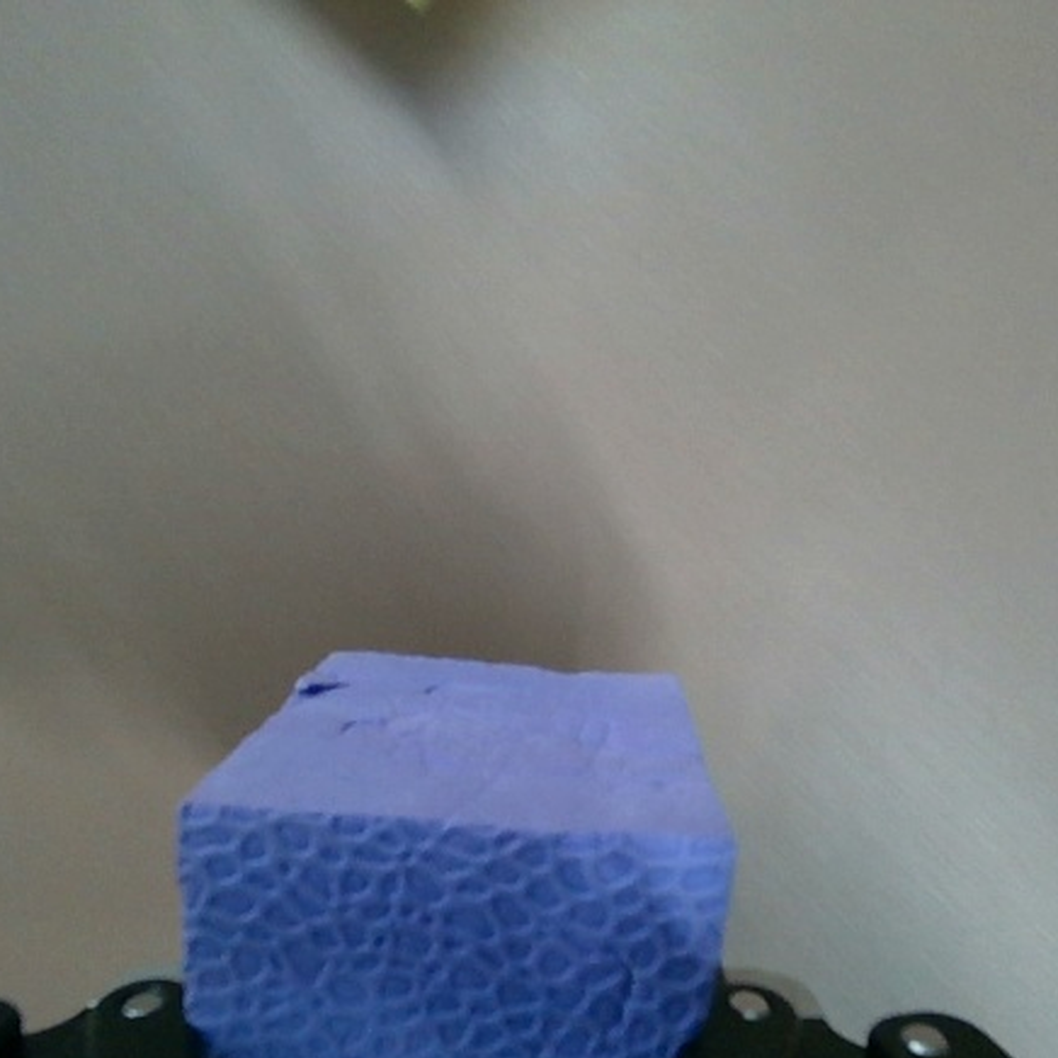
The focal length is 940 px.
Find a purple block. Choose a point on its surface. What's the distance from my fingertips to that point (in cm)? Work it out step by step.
Where the fingertips would meet: at (479, 948), depth ≈ 16.4 cm
Purple block: at (459, 867), depth ≈ 9.6 cm
Forward = object depth - fingertip depth = 9.6 - 16.4 = -6.8 cm
Right of the fingertips ≈ 0.2 cm
Down from the fingertips ≈ -3.4 cm
Total distance = √(forward² + right² + down²) = √((-6.8)² + 0.2² + (-3.4)²) = 7.6 cm
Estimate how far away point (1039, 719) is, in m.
0.18
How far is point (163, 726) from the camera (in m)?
0.19
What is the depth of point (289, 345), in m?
0.18
